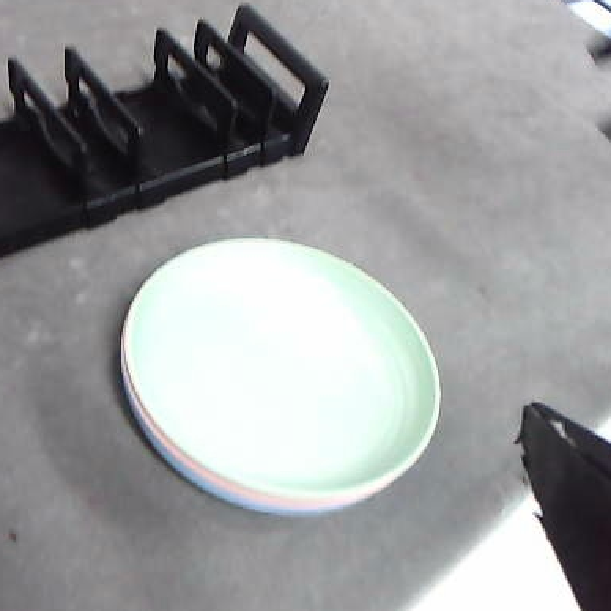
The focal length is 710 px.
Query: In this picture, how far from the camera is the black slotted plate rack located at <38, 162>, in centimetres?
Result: 55
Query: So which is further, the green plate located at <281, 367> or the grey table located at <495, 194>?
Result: grey table
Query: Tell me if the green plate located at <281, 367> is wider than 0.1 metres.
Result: Yes.
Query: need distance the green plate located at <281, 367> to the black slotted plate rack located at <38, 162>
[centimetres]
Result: 25
